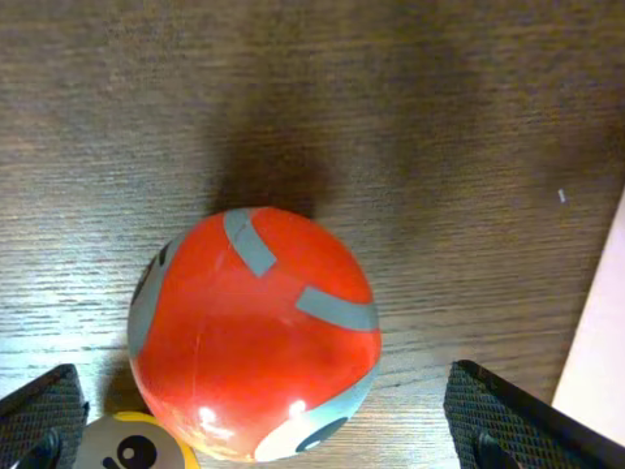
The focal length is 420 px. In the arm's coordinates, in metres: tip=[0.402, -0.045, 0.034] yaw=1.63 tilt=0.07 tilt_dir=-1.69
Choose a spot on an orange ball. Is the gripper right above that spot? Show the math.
Orange ball: pixel (255, 332)
Where the gripper would land: (265, 385)
Error right in the image ~ -0.002 m
Error up in the image ~ 0.021 m
Image right, in the arm's axes = (cos(yaw), sin(yaw)) = (cos(1.63), sin(1.63)) = (-0.059, 0.998)
Image up, in the arm's axes = (-sin(yaw), cos(yaw)) = (-0.998, -0.059)
Move = error right * image right + error up * image up = -0.002 * (-0.059, 0.998) + 0.021 * (-0.998, -0.059) = (-0.021, -0.003) m
Target = tip + move = (0.402, -0.045) + (-0.021, -0.003) = (0.381, -0.048) m
Length of the move = sqrt((-0.021)**2 + (-0.003)**2) = 0.021 m
Lined up (within 0.02 m)? 0.021 >= 0.02, so no
